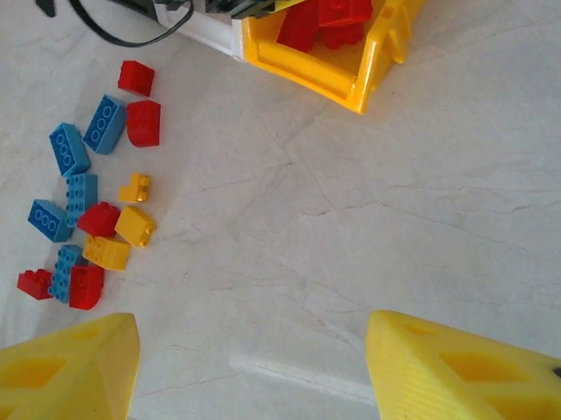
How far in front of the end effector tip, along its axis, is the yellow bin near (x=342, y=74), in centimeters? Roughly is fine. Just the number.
22
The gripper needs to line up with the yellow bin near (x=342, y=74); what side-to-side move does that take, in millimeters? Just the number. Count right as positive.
+71
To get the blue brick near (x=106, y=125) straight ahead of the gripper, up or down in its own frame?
down
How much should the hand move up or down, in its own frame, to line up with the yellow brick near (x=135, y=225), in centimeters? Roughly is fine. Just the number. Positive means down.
+15
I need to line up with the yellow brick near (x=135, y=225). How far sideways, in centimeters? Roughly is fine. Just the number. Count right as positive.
-12
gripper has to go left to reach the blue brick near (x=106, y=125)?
Yes.
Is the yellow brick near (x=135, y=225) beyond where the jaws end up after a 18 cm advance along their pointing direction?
Yes.
